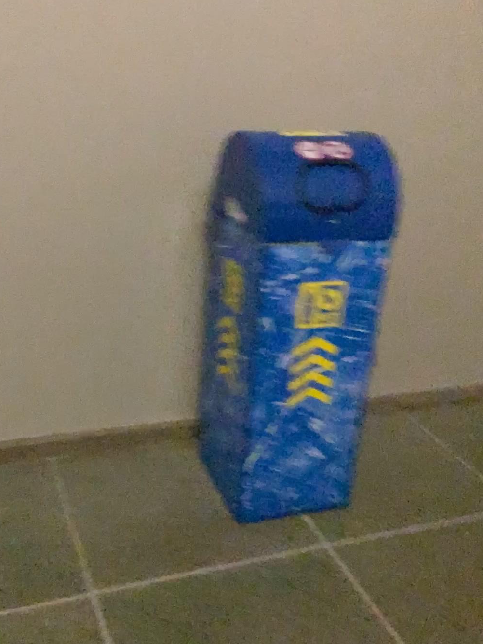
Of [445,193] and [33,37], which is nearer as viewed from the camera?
[33,37]

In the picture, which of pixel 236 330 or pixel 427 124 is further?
pixel 427 124

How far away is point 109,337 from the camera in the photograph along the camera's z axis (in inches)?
96.8

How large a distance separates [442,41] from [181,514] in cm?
169

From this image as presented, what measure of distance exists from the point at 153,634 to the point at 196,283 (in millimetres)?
1097

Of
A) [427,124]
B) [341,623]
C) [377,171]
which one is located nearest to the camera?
[341,623]

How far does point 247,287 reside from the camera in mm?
1979

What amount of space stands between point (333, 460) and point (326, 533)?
21cm

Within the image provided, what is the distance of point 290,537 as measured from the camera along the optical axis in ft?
7.21

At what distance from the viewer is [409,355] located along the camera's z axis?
2.98 meters

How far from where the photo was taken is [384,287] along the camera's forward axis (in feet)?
9.23

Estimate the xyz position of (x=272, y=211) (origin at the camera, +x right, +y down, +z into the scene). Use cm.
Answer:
(8, -27, 192)

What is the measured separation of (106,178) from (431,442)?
1463 mm

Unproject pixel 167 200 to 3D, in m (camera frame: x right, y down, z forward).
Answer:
(-0.23, -0.37, 2.36)

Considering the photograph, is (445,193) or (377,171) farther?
(445,193)

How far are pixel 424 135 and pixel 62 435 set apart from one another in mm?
1560

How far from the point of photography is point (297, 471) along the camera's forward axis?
226 cm

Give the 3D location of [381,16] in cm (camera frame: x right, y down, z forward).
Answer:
(42, -92, 240)

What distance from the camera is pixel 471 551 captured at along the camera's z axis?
220cm

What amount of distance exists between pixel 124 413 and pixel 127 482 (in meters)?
0.28

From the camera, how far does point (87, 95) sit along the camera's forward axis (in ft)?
7.05

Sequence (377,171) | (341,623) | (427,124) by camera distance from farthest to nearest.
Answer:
1. (427,124)
2. (377,171)
3. (341,623)

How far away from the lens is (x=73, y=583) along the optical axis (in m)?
1.94
